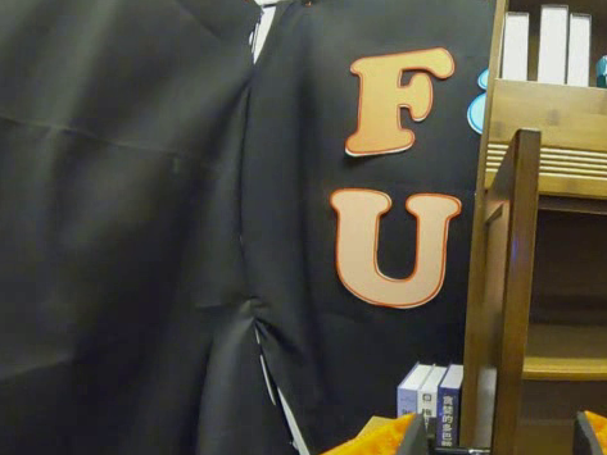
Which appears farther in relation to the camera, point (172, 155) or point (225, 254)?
point (225, 254)

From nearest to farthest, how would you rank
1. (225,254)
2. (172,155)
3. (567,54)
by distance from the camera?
(567,54) → (172,155) → (225,254)

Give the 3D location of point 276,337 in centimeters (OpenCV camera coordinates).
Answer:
(-9.1, 32.2, 107.3)

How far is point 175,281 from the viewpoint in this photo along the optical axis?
881mm

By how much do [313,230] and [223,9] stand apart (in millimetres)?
704

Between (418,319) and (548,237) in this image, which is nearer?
(548,237)

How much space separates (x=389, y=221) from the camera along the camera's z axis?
3.112 ft

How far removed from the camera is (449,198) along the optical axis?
0.882m

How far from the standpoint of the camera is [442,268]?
89.8cm

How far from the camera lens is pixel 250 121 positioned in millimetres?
1076

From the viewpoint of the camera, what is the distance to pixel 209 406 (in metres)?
0.910

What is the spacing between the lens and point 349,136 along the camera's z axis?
0.997 meters

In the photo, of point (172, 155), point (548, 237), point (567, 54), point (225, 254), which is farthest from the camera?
point (225, 254)

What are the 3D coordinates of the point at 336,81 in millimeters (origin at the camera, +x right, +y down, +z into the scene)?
(61, -427, 1026)

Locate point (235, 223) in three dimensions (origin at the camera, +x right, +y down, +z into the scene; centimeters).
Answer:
(-17.9, -1.0, 105.5)

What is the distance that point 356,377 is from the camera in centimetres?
103.1

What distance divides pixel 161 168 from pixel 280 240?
376 millimetres

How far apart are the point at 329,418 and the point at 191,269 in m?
0.586

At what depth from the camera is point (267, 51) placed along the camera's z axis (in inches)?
43.52

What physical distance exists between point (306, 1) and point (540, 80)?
3.201 ft

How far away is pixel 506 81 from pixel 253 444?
1.084 metres

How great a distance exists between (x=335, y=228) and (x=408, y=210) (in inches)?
7.55

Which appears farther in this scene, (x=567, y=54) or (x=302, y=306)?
(x=302, y=306)
